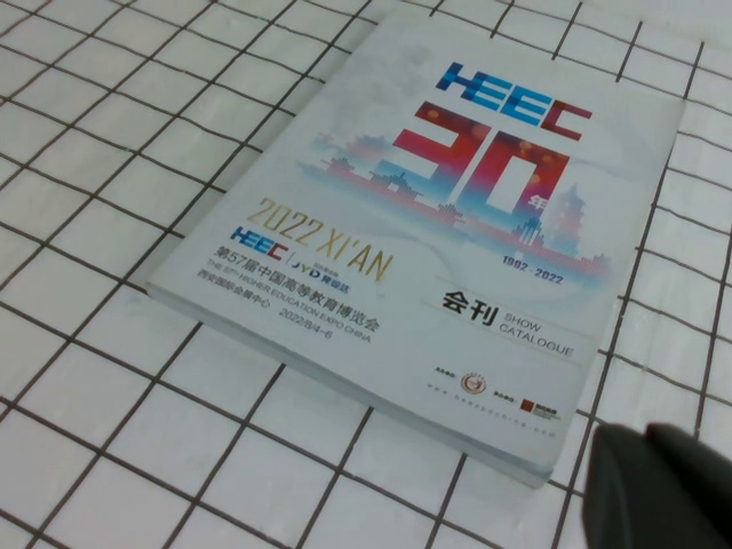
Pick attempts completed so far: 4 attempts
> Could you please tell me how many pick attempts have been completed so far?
So far, 4 pick attempts have been completed.
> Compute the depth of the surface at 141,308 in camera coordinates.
36.1 centimetres
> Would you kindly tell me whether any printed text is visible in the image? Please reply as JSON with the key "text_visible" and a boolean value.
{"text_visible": true}
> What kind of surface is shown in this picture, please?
White surface with dark grid lines
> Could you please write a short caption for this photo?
A show catalogue with a colourful printed cover lies at an angle on a white surface with dark grid lines.
